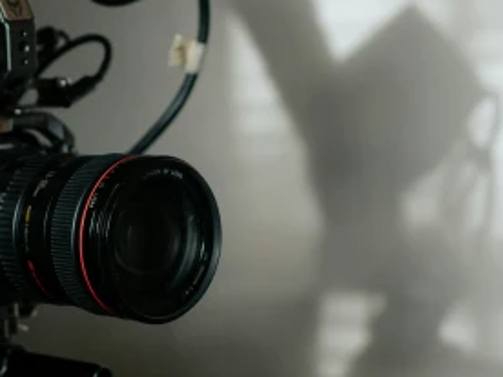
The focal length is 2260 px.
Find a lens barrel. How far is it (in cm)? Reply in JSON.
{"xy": [102, 234], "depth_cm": 109.3}
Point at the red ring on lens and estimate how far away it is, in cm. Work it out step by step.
Location: (82, 228)
Opposite edges: (102, 312), (117, 159)
Apparent span = √((117 - 102)² + (312 - 159)²) = 154 px
Real span ≈ 7.5 cm
Depth = focal length · real span / apparent span = 2260 · 7.5 / 154 = 110.1 cm
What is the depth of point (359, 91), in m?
1.425
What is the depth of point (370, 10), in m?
1.417
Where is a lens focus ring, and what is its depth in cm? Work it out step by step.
Location: (75, 232)
Opposite edges: (71, 301), (90, 159)
Apparent span = √((90 - 71)² + (301 - 159)²) = 143 px
Real span ≈ 7.0 cm
Depth = focal length · real span / apparent span = 2260 · 7.0 / 143 = 110.6 cm
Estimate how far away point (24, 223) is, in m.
1.125
